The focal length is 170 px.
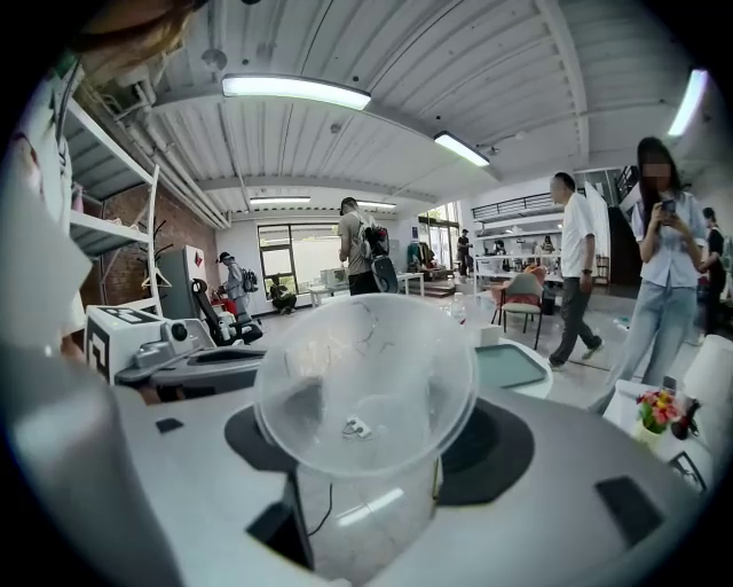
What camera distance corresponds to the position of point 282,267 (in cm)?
476.7

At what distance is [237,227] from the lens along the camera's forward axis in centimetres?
390.3

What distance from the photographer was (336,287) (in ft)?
7.97

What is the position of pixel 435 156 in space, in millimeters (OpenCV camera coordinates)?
(1120, -2406, 2506)

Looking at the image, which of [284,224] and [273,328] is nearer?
[273,328]

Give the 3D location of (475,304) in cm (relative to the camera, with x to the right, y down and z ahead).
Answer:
(223.8, 28.0, 341.8)

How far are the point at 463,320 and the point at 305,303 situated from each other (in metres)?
5.11

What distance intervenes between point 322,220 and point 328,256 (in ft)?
3.77

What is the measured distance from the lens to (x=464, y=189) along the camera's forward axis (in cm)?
380.8

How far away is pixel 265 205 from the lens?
3813 mm

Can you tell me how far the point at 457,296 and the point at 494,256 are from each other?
3.39m

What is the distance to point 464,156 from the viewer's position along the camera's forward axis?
1.96 meters

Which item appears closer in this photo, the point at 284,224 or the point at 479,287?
the point at 479,287

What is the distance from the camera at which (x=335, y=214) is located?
5053 millimetres

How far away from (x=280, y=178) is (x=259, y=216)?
1966 mm

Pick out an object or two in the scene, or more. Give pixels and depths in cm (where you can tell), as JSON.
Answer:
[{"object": "clear plastic cup", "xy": [363, 397]}, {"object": "green tray", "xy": [505, 364], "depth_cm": 48.2}]

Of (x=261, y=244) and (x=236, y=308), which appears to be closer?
(x=236, y=308)

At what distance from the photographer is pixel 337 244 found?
18.084 feet
